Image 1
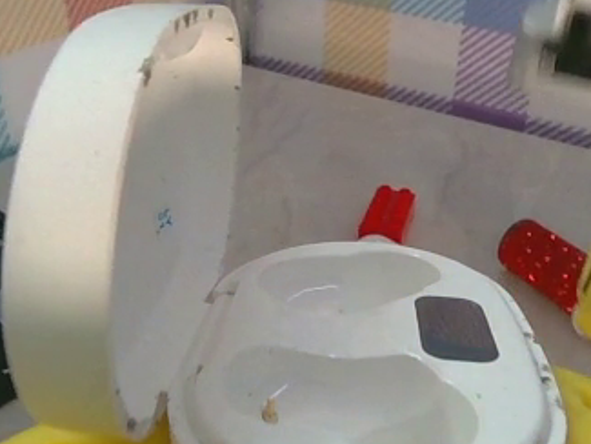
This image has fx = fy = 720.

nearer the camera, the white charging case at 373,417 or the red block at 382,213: the white charging case
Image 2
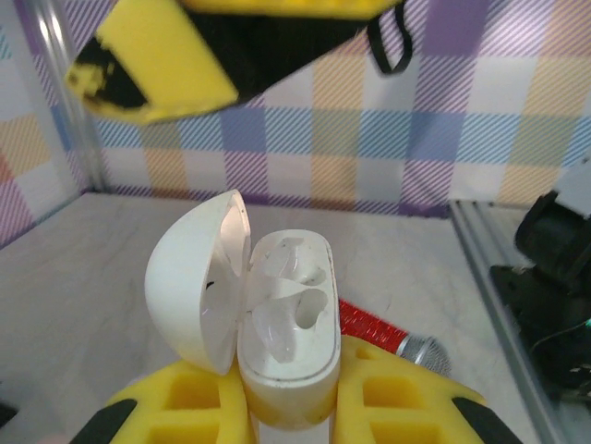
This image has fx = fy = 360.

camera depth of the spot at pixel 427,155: 65.8 cm
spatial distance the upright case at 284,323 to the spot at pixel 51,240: 64.2 cm
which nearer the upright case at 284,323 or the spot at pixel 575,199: the upright case at 284,323
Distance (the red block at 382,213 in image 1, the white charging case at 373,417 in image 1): 47.3 cm
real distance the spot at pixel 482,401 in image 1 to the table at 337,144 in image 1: 61.9 cm
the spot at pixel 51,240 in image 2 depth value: 58.3 cm
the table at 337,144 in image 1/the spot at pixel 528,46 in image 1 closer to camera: the spot at pixel 528,46 in image 1
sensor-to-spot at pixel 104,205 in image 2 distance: 68.9 cm
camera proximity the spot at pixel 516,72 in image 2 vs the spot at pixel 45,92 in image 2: the spot at pixel 516,72 in image 2
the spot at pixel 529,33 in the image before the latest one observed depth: 21.4 cm
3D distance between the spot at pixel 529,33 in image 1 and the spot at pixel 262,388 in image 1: 17.9 cm
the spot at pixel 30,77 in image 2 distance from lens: 63.2 cm
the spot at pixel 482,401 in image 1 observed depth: 6.6 cm
